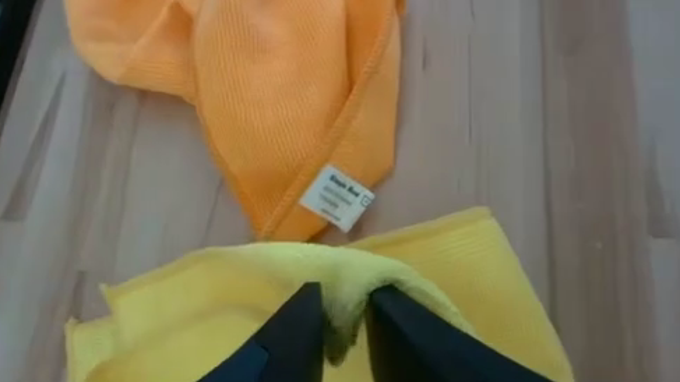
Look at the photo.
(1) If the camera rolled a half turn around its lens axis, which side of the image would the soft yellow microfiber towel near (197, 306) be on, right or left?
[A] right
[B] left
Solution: A
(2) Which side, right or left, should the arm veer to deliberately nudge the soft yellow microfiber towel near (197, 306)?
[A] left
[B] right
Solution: A
